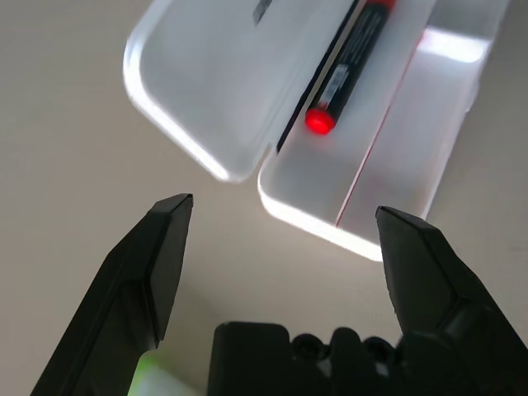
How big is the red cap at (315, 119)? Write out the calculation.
Physical span ≈ 1.7 cm
Endpoints: (306, 113), (331, 130)
Apparent span = √((331 − 306)² + (130 − 113)²) = 30 px
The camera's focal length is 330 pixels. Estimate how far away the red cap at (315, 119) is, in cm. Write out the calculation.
Distance = focal length × physical span ÷ apparent span = 330 × 1.7 ÷ 30 = 18.7 cm
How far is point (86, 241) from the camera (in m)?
0.204
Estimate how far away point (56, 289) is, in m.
0.196
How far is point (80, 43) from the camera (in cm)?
27.2
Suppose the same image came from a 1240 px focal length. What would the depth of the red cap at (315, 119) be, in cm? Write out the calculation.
Distance = focal length × physical span ÷ apparent span = 1240 × 1.7 ÷ 30 = 70.3 cm
